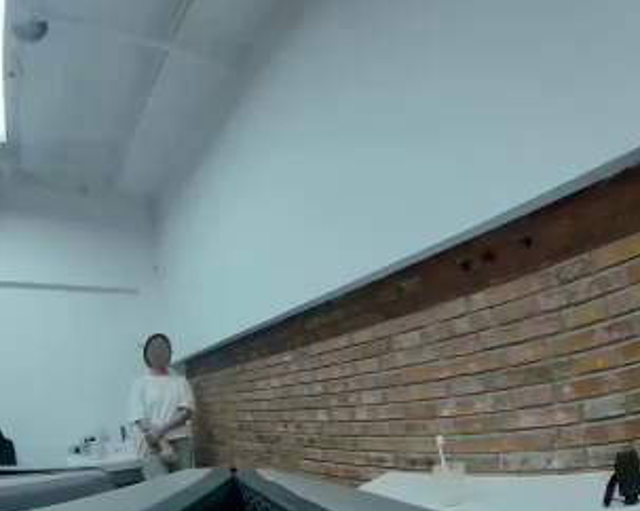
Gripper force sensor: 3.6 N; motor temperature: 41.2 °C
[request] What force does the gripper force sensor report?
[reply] 3.6 N
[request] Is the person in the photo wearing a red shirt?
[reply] No, the shirt is white.
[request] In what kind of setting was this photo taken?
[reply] An indoor room
[request] Depth estimate for the spot at (446,486), please.
[reply] The estimated depth of the spot at (446,486) from the camera is 70 centimeters.
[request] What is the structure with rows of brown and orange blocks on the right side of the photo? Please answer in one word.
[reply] Wall
